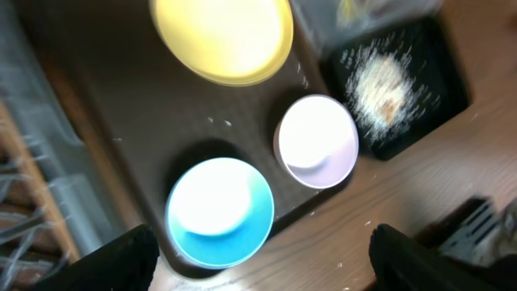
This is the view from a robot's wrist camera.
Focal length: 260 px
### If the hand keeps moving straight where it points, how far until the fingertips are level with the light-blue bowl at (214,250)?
0.151 meters

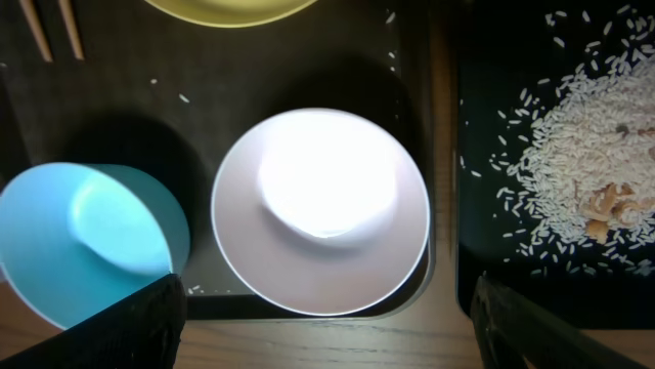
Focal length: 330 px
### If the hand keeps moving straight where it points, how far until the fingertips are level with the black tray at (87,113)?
0.156 meters

